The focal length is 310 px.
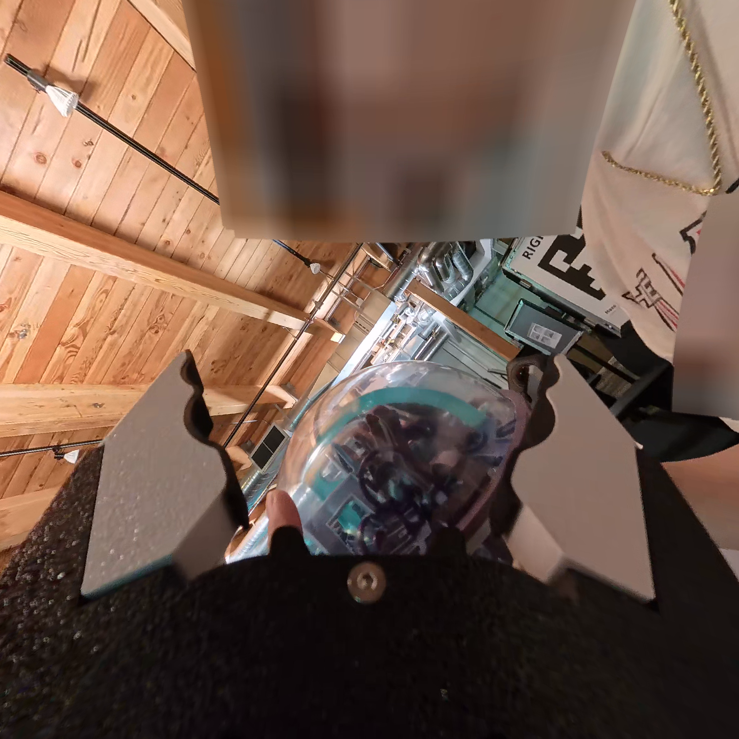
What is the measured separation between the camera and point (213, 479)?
7.0cm

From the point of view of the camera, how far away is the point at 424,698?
0.039m

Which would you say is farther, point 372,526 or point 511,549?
point 372,526

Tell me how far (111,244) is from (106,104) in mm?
716

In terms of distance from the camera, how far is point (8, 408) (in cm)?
199.8

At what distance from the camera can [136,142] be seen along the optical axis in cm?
182.1

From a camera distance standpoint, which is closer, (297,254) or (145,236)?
(145,236)

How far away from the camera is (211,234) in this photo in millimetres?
2526

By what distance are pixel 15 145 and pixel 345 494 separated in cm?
249.9

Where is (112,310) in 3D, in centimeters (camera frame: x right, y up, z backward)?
(-193.5, 44.1, -233.2)

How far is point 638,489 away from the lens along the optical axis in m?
0.069

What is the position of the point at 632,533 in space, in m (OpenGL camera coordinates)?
(0.052, -0.032, -0.061)

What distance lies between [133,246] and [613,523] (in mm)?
2783

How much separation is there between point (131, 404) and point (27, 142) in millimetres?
1846

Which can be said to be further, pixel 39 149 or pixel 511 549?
pixel 39 149

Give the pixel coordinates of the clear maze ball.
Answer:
(403, 460)

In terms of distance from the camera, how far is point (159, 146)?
1.931m

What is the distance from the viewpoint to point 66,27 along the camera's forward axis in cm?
141.8
